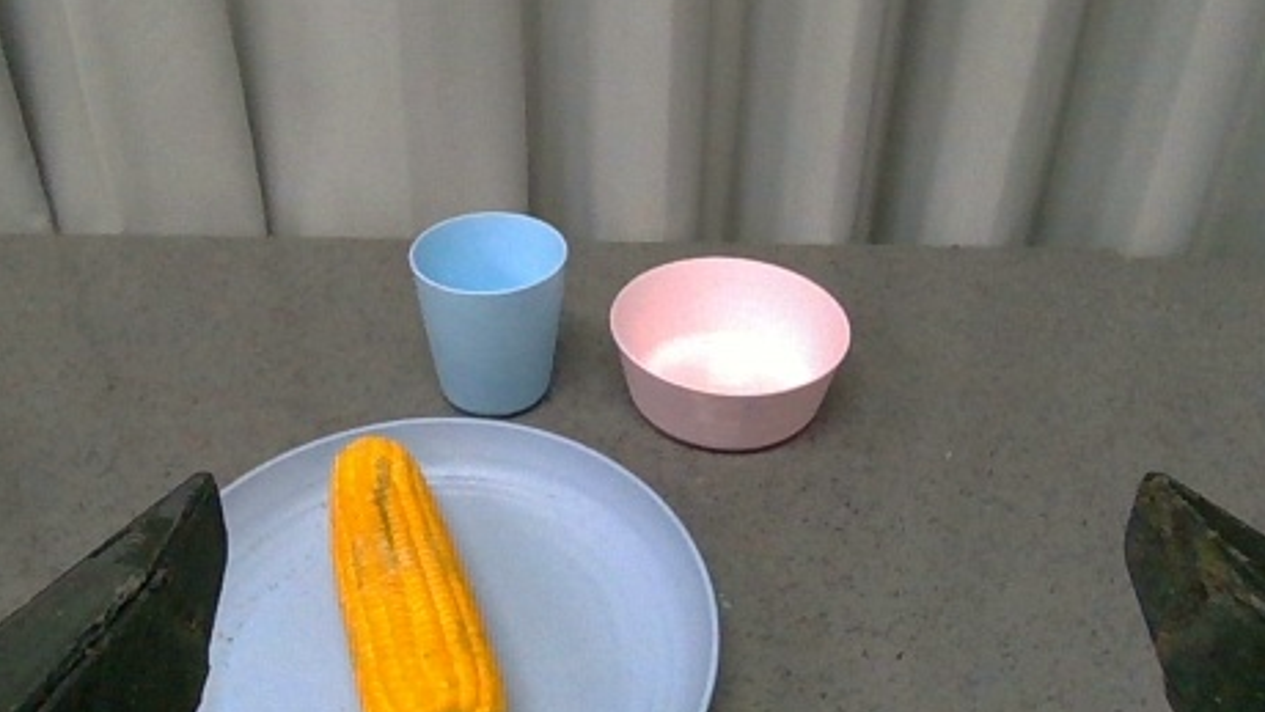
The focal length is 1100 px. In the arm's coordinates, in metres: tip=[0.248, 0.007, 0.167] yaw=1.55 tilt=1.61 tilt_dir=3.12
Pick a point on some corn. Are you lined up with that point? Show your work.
Corn: at (419, 647)
Where the gripper would land if lowered vertically: below the picture
Offset right in the picture ≈ -0.065 m
Offset up in the picture ≈ 0.187 m
Picture right, in the arm's axes = (cos(yaw), sin(yaw)) = (cos(1.55), sin(1.55)) = (0.021, 1.000)
Picture up, in the arm's axes = (-sin(yaw), cos(yaw)) = (-1.000, 0.021)
Move = offset right × picture right + offset up × picture up = -0.065 × (0.021, 1.000) + 0.187 × (-1.000, 0.021) = (-0.188, -0.061) m
Target = tip + move = (0.248, 0.007) + (-0.188, -0.061) = (0.060, -0.054) m
Distance to move = √((-0.188)² + (-0.061)²) = 0.198 m
Lined up (within 0.02 m)? 0.198 ≥ 0.02, so no
